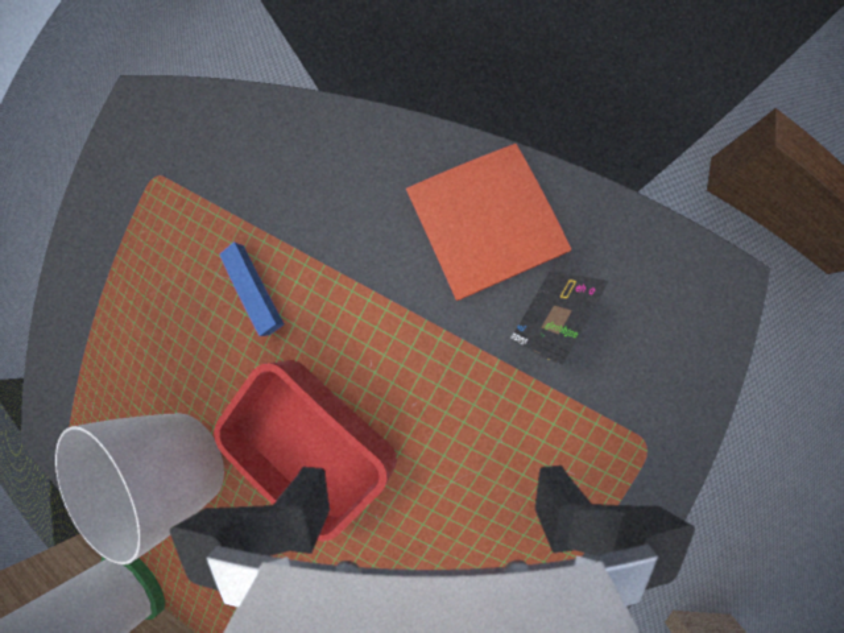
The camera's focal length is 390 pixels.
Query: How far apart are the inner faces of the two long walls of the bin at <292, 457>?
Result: approximately 7 centimeters
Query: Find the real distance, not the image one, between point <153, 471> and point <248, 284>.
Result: approximately 14 centimeters
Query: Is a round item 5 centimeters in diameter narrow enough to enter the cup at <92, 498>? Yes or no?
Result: yes
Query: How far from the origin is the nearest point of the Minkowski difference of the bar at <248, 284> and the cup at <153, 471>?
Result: approximately 10 centimeters
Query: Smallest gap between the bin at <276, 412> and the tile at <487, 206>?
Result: approximately 10 centimeters
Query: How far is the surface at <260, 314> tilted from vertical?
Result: approximately 89°
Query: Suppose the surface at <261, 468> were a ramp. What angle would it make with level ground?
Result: approximately 90°
